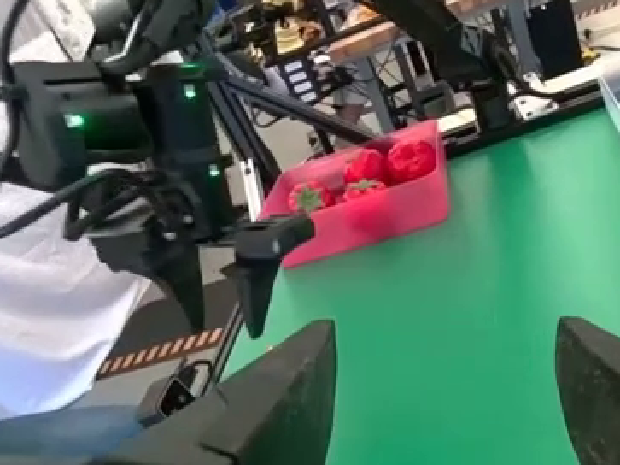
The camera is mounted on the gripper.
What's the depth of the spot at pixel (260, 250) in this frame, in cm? 40.1 centimeters.
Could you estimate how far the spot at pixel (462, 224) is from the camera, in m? 0.652 meters.
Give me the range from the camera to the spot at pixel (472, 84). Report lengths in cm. 77.6 centimeters.
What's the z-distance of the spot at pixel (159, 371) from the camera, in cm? 248.1 centimeters.
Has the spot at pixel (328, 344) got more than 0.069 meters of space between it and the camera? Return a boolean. True
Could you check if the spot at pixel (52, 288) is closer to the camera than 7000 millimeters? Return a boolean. True
